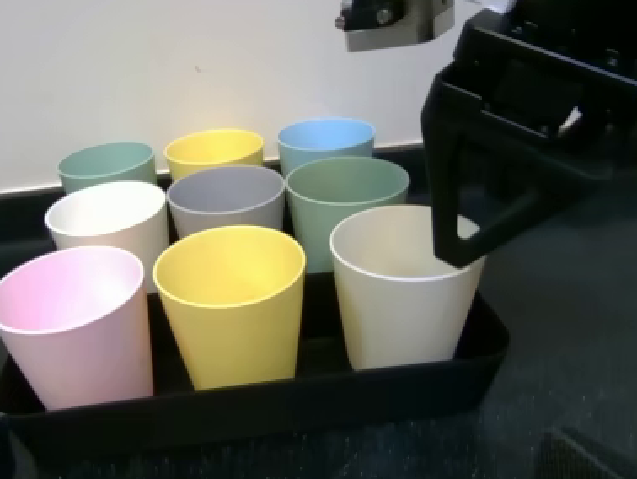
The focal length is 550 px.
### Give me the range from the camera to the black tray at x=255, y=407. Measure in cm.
~26.7 cm

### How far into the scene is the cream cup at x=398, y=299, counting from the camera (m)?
~0.255 m

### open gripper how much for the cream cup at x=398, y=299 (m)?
~0.066 m

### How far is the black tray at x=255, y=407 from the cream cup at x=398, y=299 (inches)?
~3.4 in

